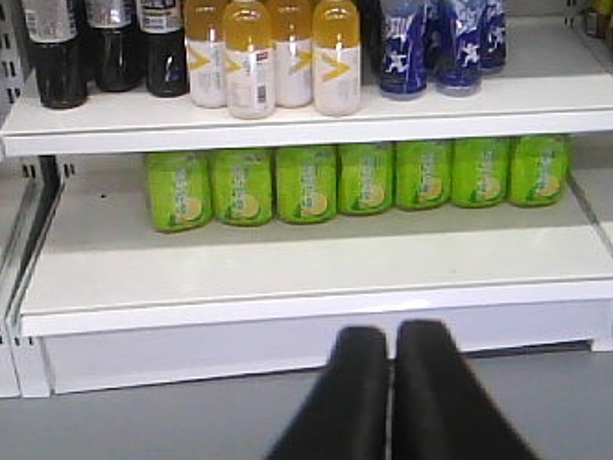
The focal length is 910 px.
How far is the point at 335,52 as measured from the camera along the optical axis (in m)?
1.211

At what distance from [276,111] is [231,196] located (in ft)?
0.772

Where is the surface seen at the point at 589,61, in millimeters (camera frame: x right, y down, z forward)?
(452, -267, 1407)

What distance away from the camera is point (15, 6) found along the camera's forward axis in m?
1.469

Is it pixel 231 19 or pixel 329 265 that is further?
pixel 329 265

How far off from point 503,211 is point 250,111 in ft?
1.648

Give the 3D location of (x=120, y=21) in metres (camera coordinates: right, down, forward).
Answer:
(-0.262, -0.296, 1.302)

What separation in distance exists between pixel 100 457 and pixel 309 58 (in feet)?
2.040

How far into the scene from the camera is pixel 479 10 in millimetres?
1259

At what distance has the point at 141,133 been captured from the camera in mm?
1257

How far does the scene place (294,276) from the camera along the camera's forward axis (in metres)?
1.388

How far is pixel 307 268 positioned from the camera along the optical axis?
140.5 centimetres

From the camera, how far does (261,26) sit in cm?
120.1

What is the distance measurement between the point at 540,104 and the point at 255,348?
1.835 feet

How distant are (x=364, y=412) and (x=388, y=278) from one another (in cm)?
129.1

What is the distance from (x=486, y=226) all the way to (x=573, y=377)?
27.3 centimetres

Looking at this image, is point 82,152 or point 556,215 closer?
point 82,152

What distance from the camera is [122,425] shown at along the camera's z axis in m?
1.369

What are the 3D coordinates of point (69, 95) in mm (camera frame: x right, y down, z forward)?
(-330, -190, 1300)

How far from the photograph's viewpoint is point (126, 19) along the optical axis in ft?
4.275

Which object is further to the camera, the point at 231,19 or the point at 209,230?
the point at 209,230
